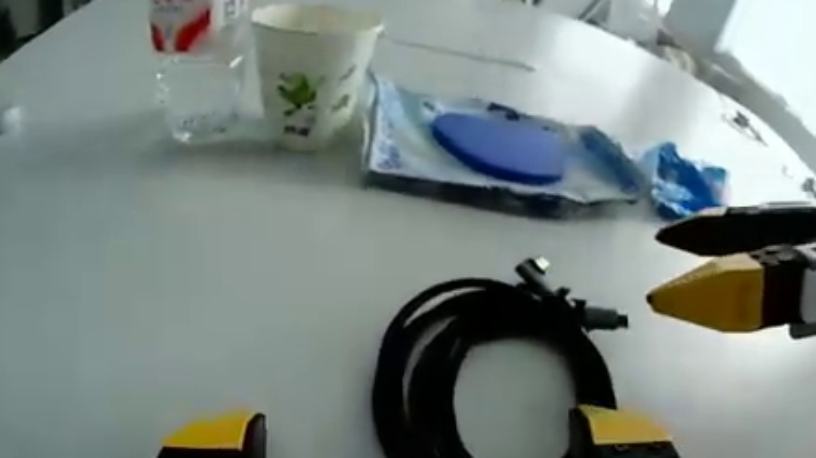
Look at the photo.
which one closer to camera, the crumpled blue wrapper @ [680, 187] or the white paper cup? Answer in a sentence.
The white paper cup is closer.
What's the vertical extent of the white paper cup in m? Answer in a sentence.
Its top is 0.079 metres up.
